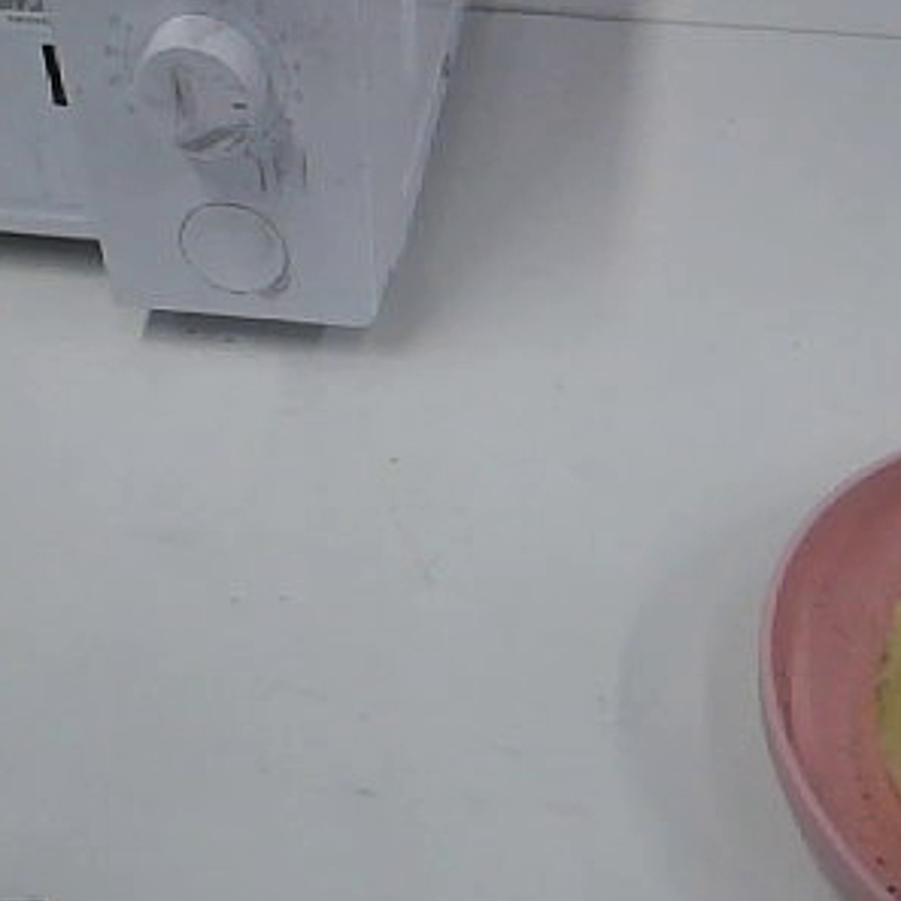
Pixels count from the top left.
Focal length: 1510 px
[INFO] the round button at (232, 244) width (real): 3.5 cm
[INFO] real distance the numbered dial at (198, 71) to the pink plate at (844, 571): 23.7 cm
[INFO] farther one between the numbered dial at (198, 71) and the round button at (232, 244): the round button
